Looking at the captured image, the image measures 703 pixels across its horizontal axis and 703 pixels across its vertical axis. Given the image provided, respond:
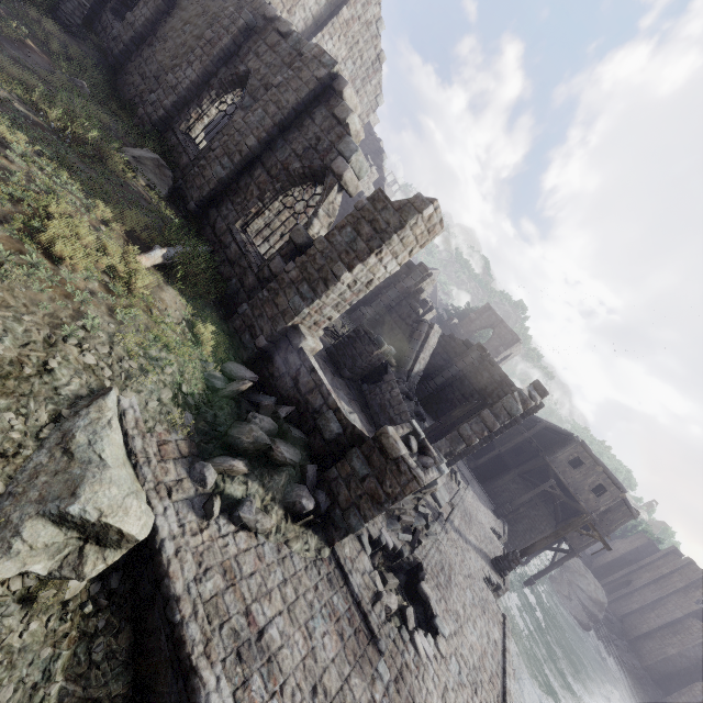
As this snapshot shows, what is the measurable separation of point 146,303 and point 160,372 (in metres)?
1.57

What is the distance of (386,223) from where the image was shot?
8047mm

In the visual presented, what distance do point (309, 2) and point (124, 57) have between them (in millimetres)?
8773

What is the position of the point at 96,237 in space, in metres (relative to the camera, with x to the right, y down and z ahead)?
(-4.42, -1.97, 6.08)

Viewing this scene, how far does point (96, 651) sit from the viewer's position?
12.5 feet

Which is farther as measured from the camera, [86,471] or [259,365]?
[259,365]

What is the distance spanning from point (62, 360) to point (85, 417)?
3.12 ft

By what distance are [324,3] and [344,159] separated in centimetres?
1409

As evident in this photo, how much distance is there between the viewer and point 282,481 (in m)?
6.59

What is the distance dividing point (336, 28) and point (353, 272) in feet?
56.4

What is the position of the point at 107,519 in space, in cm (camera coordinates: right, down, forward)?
(-261, 179, 375)

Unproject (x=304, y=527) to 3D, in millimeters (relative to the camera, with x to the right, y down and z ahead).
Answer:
(-892, 3370, 6719)

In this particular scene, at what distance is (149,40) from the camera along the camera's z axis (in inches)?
563

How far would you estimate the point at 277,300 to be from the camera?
8.82m

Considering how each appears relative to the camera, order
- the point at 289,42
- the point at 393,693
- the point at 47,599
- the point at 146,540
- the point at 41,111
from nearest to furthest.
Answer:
the point at 47,599
the point at 146,540
the point at 393,693
the point at 41,111
the point at 289,42

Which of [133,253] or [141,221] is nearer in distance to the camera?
[133,253]

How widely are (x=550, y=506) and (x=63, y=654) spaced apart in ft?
111

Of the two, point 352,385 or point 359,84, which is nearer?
point 352,385

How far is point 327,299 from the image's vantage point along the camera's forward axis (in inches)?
338

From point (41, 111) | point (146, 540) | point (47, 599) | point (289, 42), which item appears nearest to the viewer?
point (47, 599)

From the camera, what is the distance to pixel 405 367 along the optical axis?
2172cm

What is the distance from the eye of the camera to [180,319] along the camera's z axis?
7613 mm

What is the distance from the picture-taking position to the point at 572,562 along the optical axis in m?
45.1
